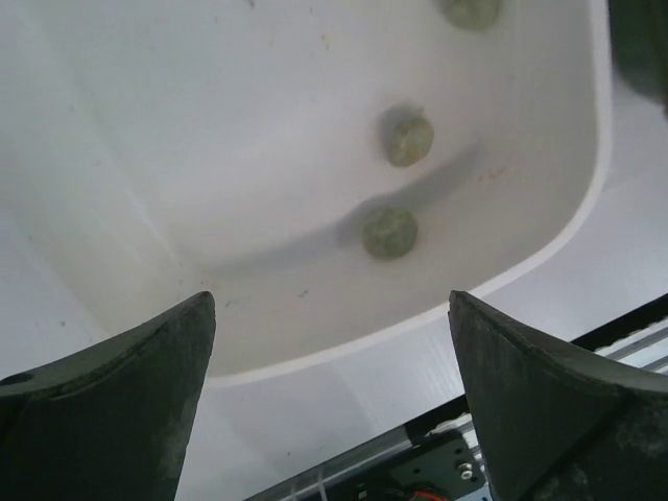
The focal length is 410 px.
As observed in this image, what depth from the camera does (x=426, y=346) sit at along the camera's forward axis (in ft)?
1.039

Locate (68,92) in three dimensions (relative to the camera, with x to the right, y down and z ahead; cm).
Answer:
(-15.4, -9.1, 22.9)

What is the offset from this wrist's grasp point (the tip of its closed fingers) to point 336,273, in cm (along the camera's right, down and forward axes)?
(0.2, -0.3, 12.2)

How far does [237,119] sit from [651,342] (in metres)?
0.375

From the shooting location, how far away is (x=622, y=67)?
0.815 feet

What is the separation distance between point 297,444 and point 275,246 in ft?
0.580

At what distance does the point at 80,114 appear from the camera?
234mm

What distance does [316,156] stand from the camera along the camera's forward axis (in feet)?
0.841

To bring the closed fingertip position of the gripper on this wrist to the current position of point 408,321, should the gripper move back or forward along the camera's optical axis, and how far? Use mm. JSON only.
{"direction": "forward", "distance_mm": 66}

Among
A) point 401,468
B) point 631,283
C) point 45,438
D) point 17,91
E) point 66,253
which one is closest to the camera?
point 45,438

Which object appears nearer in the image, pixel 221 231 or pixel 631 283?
pixel 221 231

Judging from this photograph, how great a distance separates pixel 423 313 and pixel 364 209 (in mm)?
88

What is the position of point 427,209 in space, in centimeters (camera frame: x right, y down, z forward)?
(6.0, -2.8, 27.2)

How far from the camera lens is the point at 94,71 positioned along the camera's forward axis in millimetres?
227

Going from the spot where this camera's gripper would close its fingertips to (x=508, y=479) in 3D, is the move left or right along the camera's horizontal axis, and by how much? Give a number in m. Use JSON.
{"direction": "right", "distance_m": 0.044}

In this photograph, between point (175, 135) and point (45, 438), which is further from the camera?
point (175, 135)

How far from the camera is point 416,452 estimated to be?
0.355 metres

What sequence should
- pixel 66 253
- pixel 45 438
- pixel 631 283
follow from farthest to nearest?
1. pixel 631 283
2. pixel 66 253
3. pixel 45 438

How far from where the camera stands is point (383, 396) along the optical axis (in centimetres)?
33.0

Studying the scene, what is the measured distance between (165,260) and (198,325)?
152mm

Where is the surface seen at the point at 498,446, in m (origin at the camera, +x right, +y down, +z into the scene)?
(0.042, 0.051, 0.105)

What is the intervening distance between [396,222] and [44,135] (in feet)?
0.707

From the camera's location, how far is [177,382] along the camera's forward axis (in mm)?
114

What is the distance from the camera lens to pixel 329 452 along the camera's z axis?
345 mm

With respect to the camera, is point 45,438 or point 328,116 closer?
point 45,438

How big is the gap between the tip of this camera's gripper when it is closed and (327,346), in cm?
7.7

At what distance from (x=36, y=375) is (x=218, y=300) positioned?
195mm
